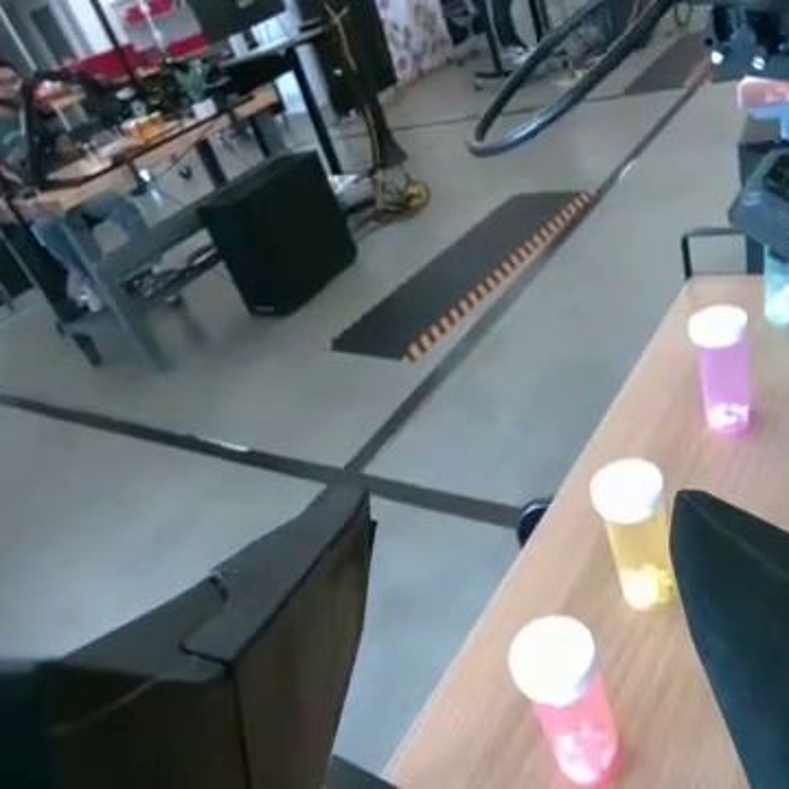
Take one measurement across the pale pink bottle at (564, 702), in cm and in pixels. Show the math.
Real span ≈ 2.2 cm
Endpoints: (536, 710), (604, 693)
Apparent span = √((604 − 536)² + (710 − 693)²) = 70 px
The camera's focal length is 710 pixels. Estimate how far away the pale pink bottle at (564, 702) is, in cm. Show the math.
Depth = focal length × real span / apparent span = 710 × 2.2 / 70 = 22.3 cm
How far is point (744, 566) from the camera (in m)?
0.085
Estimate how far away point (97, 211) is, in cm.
312.3
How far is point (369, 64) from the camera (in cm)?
451.7
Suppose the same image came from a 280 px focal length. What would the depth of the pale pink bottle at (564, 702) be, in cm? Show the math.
Depth = focal length × real span / apparent span = 280 × 2.2 / 70 = 8.8 cm
